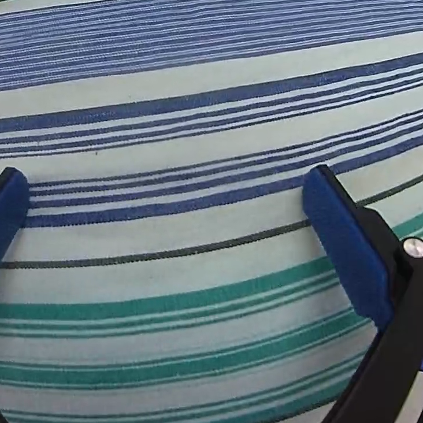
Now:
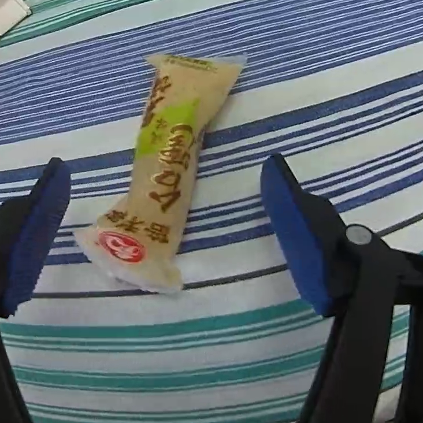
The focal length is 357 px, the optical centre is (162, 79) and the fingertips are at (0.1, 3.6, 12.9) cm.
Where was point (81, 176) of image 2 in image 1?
[30, 134]
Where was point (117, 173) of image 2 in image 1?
[64, 133]
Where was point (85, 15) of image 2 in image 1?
out of view
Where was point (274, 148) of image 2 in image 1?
[235, 117]
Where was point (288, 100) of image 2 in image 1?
[247, 75]
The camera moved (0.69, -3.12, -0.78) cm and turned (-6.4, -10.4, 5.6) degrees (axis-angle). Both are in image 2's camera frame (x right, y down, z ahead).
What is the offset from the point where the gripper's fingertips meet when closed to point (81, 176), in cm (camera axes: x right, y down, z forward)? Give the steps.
Same point in image 1: (30, 134)
Lens distortion: small
Without the rotation = (30, 134) rotated by (6.4, 10.4, -5.6) degrees = (104, 101)
Shift in y = 101 − 176 = -75 px
Pixels from centre = 101 − 79 = 22 px
Depth = (focal length × move down − pixels from centre × move ahead) / shift = (357 × (-3.12) − 22 × (-0.78)) / (-75) = (-1113.84 − (-17.16)) / (-75) = -1096.68 / (-75) = 14.6 cm
Right of the camera ≈ -3.4 cm
Down from the camera ≈ 4.1 cm
Offset = (right, down, depth) − fingertips = (-3.4, 4.1, 14.6) − (0.1, 3.6, 12.9) = (-3.5, 0.5, 1.7) cm
Between the fingers? maybe
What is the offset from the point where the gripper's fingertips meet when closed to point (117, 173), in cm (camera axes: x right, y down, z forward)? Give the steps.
Same point in image 1: (64, 133)
Lens distortion: small
Without the rotation = (64, 133) rotated by (6.4, 10.4, -5.6) degrees = (135, 97)
Shift in y = 97 − 173 = -76 px
Pixels from centre = 97 − 79 = 18 px
Depth = (focal length × move down − pixels from centre × move ahead) / shift = (357 × (-3.12) − 18 × (-0.78)) / (-76) = (-1113.84 − (-14.04)) / (-76) = -1099.8 / (-76) = 14.5 cm
Right of the camera = (x − centre x) × depth / focal length = (117 − 162) × 14.5 / 357 = -1.8 cm
Down from the camera = (y − centre y) × depth / focal length = (173 − 79) × 14.5 / 357 = 3.8 cm
Offset = (right, down, depth) − fingertips = (-1.8, 3.8, 14.5) − (0.1, 3.6, 12.9) = (-1.9, 0.2, 1.6) cm
Between the fingers? maybe
